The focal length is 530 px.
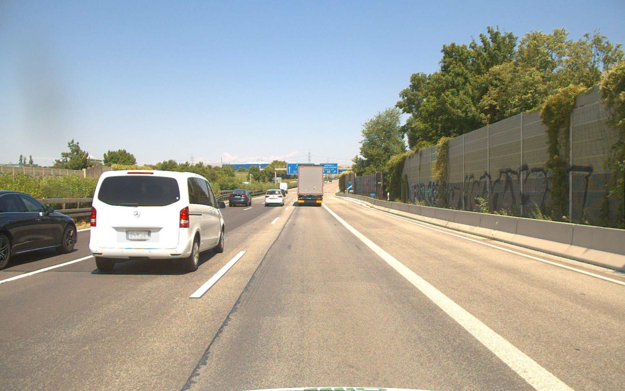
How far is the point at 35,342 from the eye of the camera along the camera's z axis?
529 centimetres

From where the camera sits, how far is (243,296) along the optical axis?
297 inches

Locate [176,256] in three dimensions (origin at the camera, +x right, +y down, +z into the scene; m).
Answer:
(-2.28, 0.99, 8.49)

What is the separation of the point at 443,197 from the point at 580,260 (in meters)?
20.6

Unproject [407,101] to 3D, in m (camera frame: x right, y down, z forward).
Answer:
(8.99, -8.66, 52.56)

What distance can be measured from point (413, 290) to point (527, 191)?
14.4 meters

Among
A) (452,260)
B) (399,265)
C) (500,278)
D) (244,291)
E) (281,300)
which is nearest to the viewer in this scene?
(281,300)

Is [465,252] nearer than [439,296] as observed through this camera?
No

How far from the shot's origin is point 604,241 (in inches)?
474

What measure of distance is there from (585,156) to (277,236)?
1017cm

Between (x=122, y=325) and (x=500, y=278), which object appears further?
(x=500, y=278)

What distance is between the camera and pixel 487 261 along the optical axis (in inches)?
474

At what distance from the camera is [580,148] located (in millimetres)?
16800

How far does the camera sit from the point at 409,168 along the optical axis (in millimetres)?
45494

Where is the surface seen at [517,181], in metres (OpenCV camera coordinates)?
(8.34, -0.44, 21.89)

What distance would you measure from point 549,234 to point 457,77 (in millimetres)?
25079

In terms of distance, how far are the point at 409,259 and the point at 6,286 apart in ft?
26.3

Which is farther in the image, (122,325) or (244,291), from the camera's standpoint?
(244,291)

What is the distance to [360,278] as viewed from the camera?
945 cm

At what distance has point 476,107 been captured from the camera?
3465cm

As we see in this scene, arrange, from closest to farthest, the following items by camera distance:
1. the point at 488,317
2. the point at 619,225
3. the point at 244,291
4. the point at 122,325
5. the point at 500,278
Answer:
the point at 122,325, the point at 488,317, the point at 244,291, the point at 500,278, the point at 619,225

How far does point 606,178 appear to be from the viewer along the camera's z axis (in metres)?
15.3

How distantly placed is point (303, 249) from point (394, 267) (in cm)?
374
